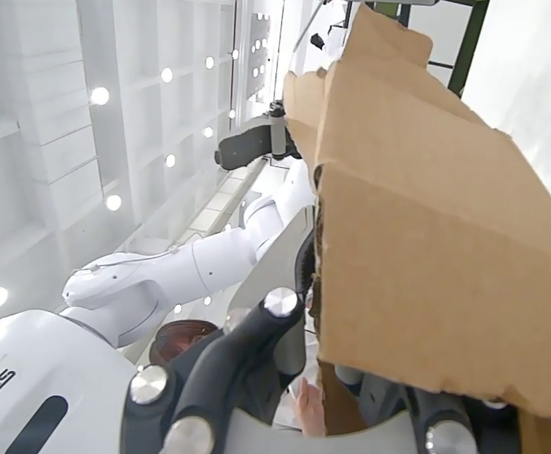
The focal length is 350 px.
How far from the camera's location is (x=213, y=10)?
19.697 feet

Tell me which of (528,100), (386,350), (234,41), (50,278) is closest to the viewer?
(386,350)

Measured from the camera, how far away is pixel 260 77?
6680 mm

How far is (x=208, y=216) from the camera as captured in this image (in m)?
6.632

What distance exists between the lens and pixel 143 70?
492.6 centimetres

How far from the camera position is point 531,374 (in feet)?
0.193

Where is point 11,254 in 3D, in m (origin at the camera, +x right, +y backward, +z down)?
(-2.691, -3.909, 0.277)

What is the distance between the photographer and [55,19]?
379.5 cm

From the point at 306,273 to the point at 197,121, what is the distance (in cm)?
661.8

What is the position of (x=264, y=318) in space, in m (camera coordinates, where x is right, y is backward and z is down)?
(-0.002, -0.084, 0.021)

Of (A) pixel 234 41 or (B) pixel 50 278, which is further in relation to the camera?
(A) pixel 234 41

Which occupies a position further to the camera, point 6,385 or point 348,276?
point 6,385

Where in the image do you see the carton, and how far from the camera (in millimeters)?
(447, 241), 66 millimeters

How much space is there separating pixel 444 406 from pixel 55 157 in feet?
15.747

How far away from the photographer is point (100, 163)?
194.23 inches

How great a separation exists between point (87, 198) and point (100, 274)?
4563mm

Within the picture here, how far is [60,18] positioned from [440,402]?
196.86 inches

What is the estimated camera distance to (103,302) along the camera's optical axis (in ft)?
1.796
